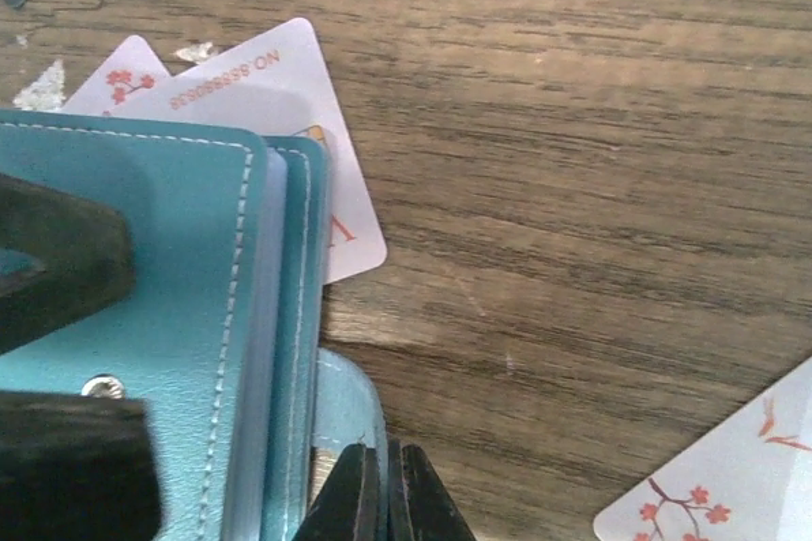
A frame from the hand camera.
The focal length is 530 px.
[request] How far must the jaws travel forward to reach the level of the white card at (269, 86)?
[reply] Something like 1.9 inches.
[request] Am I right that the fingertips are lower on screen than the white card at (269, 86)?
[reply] Yes.
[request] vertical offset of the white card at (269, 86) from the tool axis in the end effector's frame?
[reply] You'd move 2.4 inches up.
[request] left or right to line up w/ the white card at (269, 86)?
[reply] Should be left.
